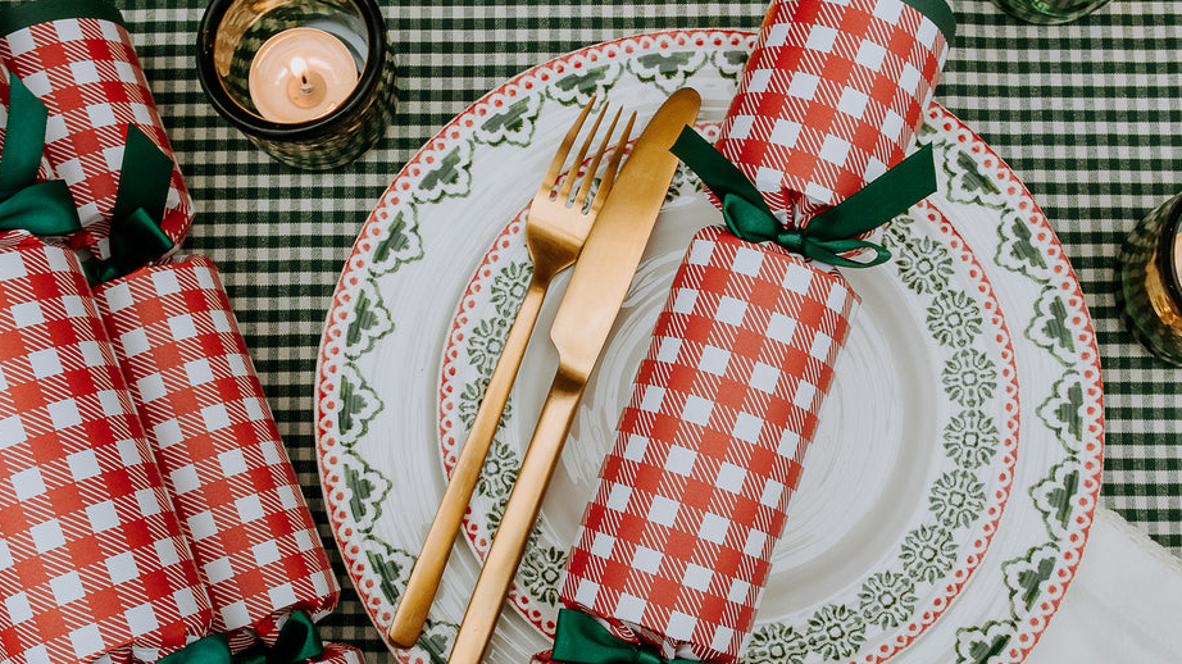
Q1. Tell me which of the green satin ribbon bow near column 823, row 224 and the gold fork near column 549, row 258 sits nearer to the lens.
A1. the green satin ribbon bow

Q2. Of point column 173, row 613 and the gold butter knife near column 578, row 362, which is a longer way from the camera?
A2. the gold butter knife near column 578, row 362

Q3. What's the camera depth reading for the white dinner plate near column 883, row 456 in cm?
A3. around 36.4 centimetres

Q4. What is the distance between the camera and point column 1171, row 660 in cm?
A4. around 36.7 centimetres

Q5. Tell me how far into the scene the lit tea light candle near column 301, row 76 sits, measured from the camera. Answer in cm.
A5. around 38.0 centimetres

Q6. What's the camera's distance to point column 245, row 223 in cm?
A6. around 40.0 centimetres

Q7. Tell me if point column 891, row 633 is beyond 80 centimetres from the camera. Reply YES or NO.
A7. NO

